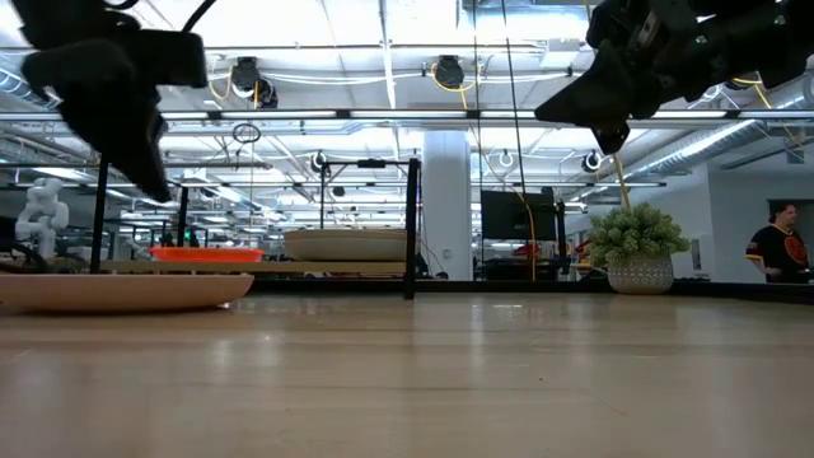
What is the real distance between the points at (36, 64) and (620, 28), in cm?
43.8
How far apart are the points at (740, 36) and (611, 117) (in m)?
0.110
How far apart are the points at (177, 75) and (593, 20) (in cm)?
38.3
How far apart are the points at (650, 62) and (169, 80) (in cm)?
41.1
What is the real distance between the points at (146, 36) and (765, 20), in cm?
49.4
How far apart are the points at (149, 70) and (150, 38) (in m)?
0.026
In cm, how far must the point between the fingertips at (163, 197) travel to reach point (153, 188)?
1.6
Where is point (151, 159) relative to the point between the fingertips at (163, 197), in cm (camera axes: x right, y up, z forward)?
0.2, 2.9, -2.0
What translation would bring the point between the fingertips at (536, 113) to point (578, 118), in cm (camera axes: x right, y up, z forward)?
3.6, -0.6, -0.6
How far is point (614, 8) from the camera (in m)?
0.368
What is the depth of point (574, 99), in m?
0.363
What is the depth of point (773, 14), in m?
0.335
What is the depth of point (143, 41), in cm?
32.3
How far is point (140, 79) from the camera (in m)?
0.287
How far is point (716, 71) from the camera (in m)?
0.341
